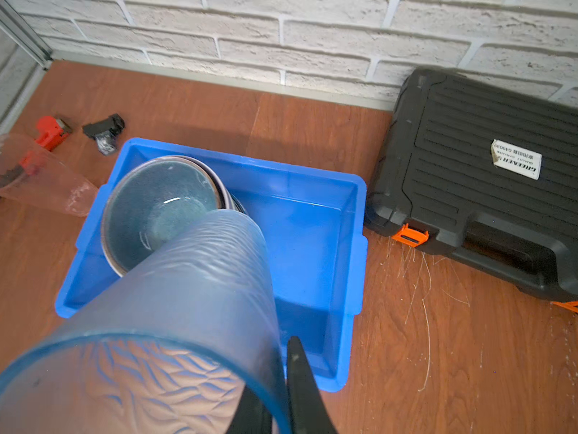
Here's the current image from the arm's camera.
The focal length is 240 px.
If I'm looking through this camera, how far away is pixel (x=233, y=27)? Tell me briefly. 41.9 cm or so.
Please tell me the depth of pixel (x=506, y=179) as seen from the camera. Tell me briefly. That's 35.5 cm.
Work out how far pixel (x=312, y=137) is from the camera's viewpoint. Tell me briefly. It's 47.4 cm away.
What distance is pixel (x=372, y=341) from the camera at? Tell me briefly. It's roughly 36.9 cm from the lens.
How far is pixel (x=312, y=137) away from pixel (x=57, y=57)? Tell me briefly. They're about 65.3 cm apart.
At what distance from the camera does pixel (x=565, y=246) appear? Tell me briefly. Estimated at 32.5 cm.
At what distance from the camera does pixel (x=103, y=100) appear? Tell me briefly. Maybe 51.4 cm.
